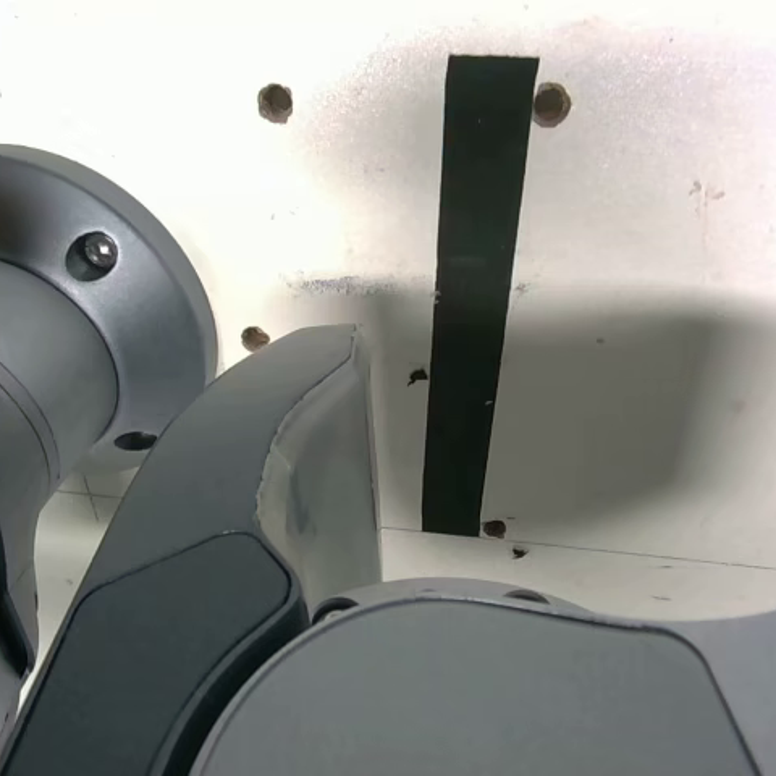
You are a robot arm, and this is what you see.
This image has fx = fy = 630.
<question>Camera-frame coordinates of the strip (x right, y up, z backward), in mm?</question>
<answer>[33, 26, -171]</answer>
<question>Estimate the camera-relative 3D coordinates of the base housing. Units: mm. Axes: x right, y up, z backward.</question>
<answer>[-78, 11, -147]</answer>
